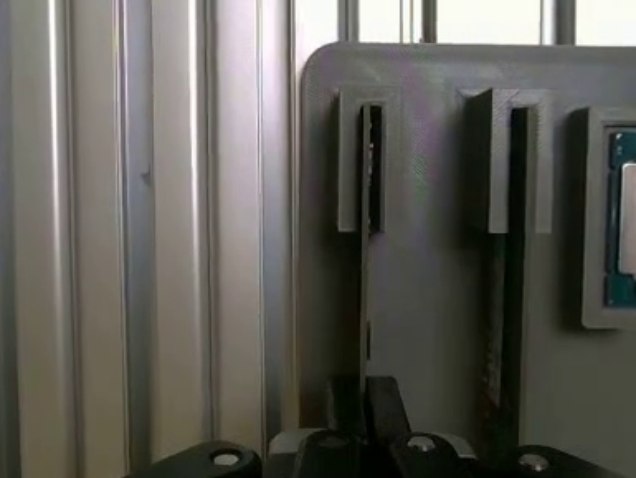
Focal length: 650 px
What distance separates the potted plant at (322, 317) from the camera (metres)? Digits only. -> no potted plant visible
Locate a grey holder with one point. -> (422, 308)
